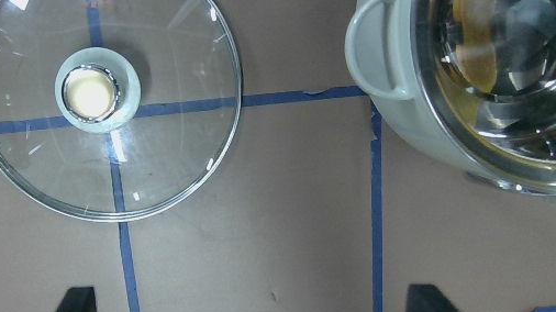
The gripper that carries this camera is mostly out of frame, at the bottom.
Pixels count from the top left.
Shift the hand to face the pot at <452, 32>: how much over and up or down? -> right: 6.7 inches, then up: 3.8 inches
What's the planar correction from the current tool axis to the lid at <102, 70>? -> left: 4.0 inches, then up: 2.7 inches
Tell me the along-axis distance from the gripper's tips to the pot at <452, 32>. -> 10.8 inches
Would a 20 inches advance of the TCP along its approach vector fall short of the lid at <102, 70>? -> no
